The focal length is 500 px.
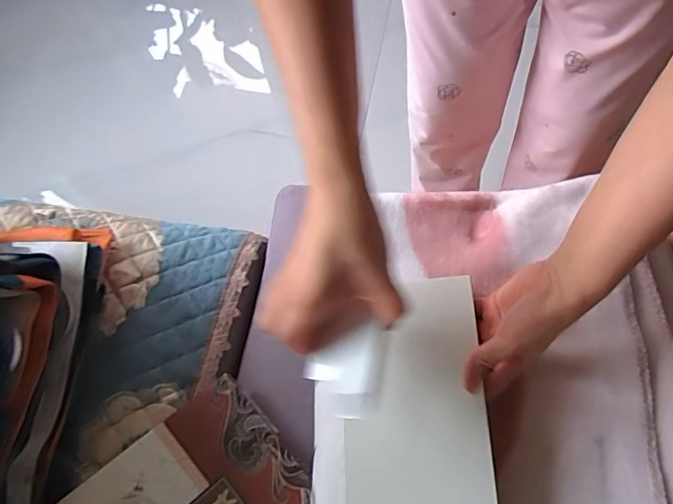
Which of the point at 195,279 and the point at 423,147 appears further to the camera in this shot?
the point at 423,147

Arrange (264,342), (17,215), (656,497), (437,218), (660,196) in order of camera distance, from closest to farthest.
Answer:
(660,196)
(656,497)
(437,218)
(264,342)
(17,215)

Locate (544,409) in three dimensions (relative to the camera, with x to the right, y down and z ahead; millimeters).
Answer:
(184, 140, 414)

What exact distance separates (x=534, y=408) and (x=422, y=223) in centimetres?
20.3

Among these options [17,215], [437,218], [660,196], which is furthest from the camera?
[17,215]

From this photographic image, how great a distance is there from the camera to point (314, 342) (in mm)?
358

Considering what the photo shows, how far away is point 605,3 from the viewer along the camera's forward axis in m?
0.449

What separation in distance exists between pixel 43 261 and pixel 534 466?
18.97 inches

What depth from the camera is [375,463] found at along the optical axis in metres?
0.389

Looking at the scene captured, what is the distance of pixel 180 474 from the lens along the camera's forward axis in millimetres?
471

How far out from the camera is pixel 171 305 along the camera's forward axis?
22.75 inches

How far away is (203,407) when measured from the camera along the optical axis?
1.629 feet

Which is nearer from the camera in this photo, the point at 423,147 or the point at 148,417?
the point at 148,417

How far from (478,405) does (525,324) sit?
78mm

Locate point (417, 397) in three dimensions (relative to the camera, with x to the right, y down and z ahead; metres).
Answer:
(0.068, 0.121, 0.404)

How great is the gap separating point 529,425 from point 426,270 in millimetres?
168

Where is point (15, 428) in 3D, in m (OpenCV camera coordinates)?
(-0.269, 0.152, 0.458)

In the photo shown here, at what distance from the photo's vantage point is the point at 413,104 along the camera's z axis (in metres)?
0.678

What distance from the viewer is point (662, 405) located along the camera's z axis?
0.398 meters

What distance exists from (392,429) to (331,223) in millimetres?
184

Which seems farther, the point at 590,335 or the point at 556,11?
the point at 556,11

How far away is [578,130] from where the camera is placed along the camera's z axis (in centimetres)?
56.0

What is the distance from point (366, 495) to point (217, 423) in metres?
0.176
